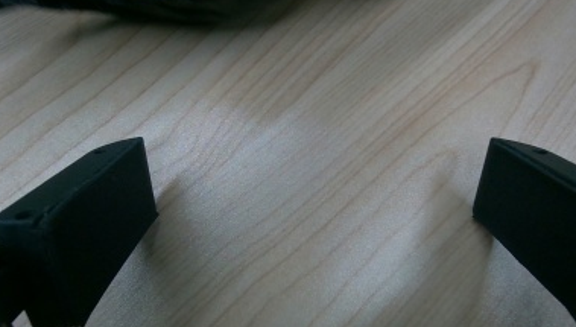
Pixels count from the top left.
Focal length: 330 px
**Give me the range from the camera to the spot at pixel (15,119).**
approx. 10.7 centimetres

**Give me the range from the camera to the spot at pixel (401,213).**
approx. 9.6 centimetres

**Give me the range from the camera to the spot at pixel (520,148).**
approx. 7.3 centimetres

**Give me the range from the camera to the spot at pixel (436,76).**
approx. 11.3 centimetres

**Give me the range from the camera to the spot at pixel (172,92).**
approx. 11.1 centimetres

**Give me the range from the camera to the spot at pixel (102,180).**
approx. 6.5 centimetres

